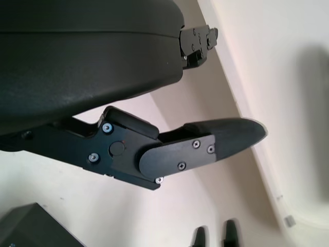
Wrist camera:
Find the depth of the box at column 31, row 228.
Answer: ~16.4 cm
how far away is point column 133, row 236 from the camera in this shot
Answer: ~30.8 cm
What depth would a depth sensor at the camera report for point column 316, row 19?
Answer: ~31.8 cm
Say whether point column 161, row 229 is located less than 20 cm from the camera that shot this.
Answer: nope
